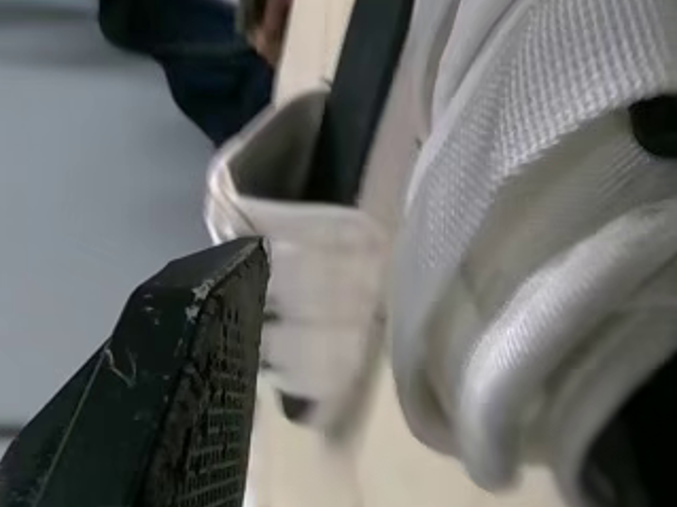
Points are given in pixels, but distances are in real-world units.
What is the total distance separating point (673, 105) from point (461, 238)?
0.025 metres

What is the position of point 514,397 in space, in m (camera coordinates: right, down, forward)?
(0.018, 0.014, 0.082)

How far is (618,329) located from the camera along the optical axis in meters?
0.079

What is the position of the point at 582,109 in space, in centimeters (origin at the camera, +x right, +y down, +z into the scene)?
(2.1, -1.2, 7.0)

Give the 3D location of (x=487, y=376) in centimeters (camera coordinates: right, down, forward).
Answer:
(1.5, 1.2, 8.2)

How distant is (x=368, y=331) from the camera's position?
1.225ft

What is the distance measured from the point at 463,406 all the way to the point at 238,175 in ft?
1.030

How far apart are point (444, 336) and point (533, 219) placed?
0.061ft

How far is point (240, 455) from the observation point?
8.7 cm

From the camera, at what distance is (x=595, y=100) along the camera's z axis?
0.226 ft

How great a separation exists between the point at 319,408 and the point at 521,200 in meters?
0.362

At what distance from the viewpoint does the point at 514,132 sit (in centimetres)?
7.7

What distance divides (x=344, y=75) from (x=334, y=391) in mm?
149

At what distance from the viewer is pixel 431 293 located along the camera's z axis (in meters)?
0.090

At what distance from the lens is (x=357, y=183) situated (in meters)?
0.364

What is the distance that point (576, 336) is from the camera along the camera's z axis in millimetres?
78

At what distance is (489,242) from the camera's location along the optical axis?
0.267 ft
